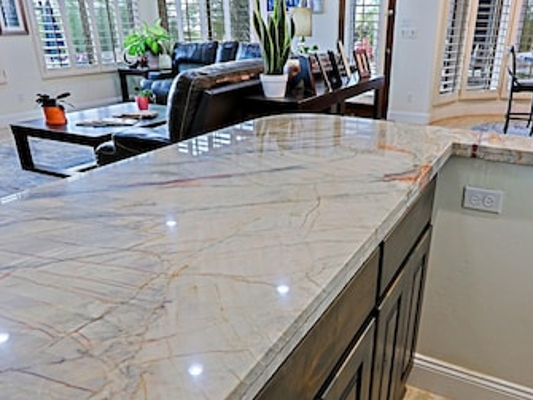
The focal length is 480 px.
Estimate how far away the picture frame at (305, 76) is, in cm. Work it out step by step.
Endpoints: (302, 55), (308, 96)
Real size ≈ 31.1 cm
Apparent size = √((308 - 302)² + (96 - 55)²) = 41 px
Distance = focal length × real size / apparent size = 480 × 31.1 / 41 = 364.1 cm
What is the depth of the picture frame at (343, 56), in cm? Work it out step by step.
Endpoints: (340, 39), (350, 77)
Real size ≈ 36.8 cm
Apparent size = √((350 - 340)² + (77 - 39)²) = 39 px
Distance = focal length × real size / apparent size = 480 × 36.8 / 39 = 452.9 cm
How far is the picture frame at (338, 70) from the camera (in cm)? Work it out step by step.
Endpoints: (333, 50), (342, 86)
Real size ≈ 31.6 cm
Apparent size = √((342 - 333)² + (86 - 50)²) = 37 px
Distance = focal length × real size / apparent size = 480 × 31.6 / 37 = 409.9 cm
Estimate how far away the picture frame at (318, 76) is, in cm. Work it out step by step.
Endpoints: (314, 53), (322, 93)
Real size ≈ 32.1 cm
Apparent size = √((322 - 314)² + (93 - 53)²) = 41 px
Distance = focal length × real size / apparent size = 480 × 32.1 / 41 = 375.8 cm
